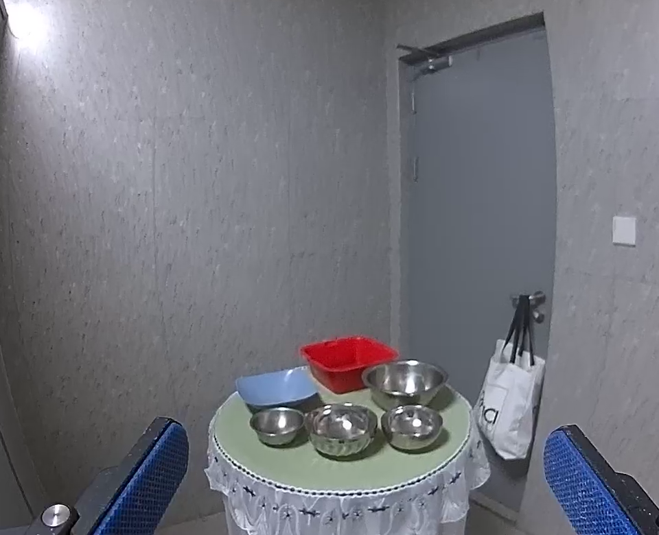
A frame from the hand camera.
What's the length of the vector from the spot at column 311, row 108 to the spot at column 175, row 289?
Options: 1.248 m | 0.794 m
0.794 m
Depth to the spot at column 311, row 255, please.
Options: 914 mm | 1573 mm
1573 mm
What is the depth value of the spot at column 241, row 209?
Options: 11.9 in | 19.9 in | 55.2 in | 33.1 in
55.2 in
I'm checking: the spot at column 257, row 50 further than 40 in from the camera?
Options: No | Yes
Yes
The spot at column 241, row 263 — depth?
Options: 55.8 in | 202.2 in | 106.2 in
55.8 in
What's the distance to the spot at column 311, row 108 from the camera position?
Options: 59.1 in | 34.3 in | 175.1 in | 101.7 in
59.1 in
